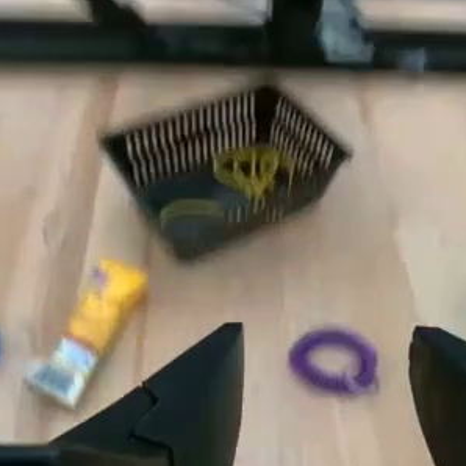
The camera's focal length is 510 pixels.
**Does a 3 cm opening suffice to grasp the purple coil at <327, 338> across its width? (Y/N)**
N

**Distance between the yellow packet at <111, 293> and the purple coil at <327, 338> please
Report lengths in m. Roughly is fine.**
Approx. 0.14 m

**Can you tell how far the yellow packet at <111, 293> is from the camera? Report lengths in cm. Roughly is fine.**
Approx. 31 cm

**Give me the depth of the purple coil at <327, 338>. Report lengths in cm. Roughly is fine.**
Approx. 33 cm

